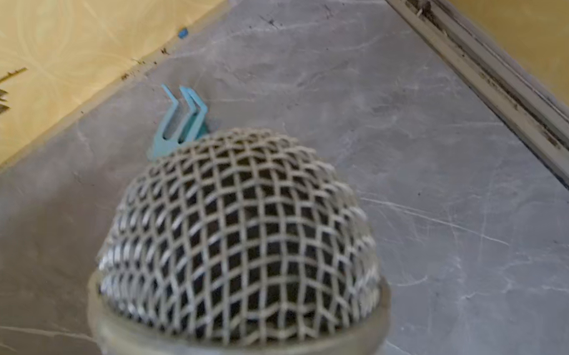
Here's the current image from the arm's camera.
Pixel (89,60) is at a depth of 509 millimeters.
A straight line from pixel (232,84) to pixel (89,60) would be 190 millimeters long.
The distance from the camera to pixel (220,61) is 520 millimeters.
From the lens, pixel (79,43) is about 489 millimeters away.
